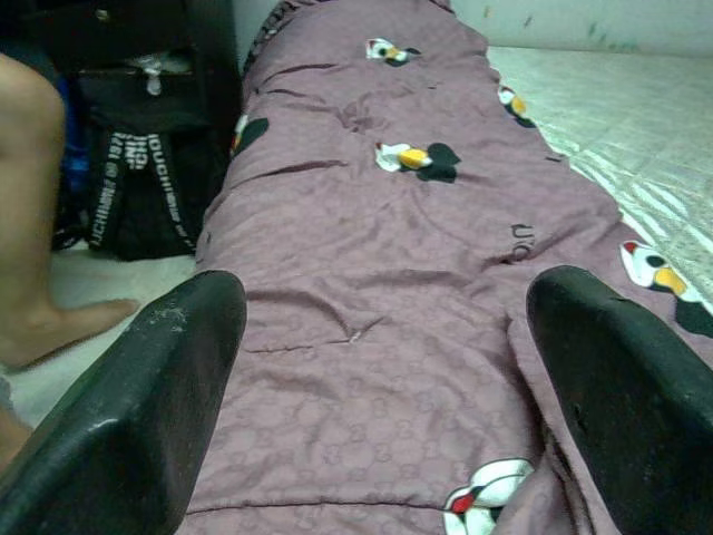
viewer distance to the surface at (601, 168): 70.5 cm
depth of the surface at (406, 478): 28.5 cm
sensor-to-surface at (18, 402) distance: 78.3 cm
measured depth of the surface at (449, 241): 48.8 cm
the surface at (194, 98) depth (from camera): 96.4 cm
